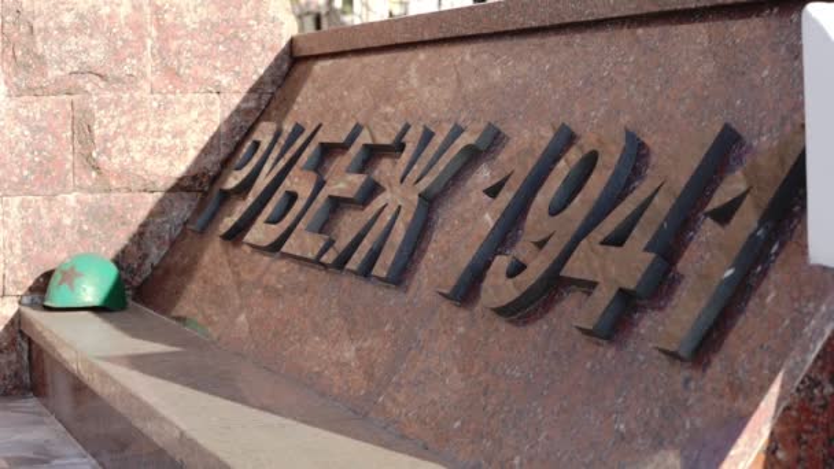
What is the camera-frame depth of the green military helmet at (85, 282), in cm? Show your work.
Opposite edges: (43, 297), (126, 297)
Physical span across the view ~ 34.0 cm
Apparent span = 126 - 43 = 83 px
Focal length ~ 1210 px
Depth = focal length * physical span / apparent span = 1210 * 34.0 / 83 = 495.7 cm
